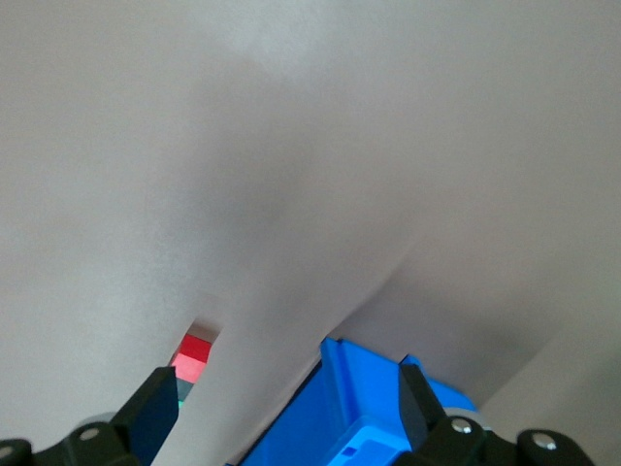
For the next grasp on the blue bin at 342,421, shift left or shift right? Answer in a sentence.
Compared with the jaws, the blue bin at 342,421 is off to the right.
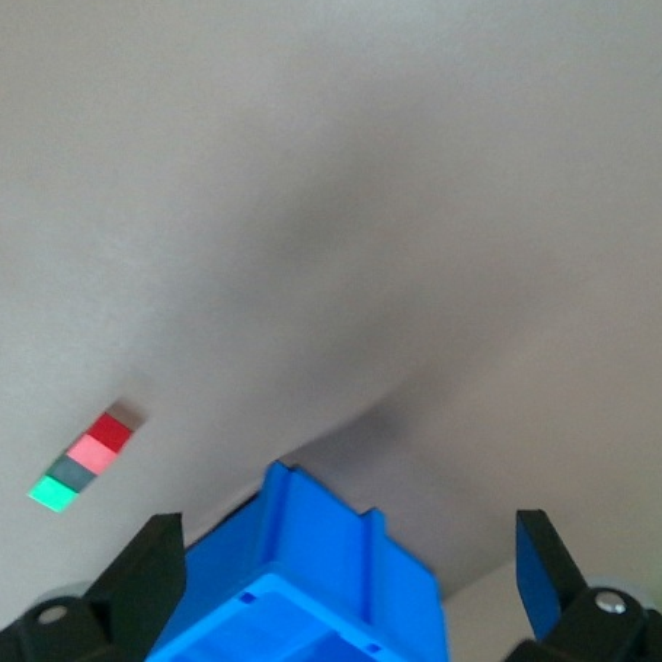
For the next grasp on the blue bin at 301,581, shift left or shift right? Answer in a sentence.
Compared with the jaws, the blue bin at 301,581 is off to the left.
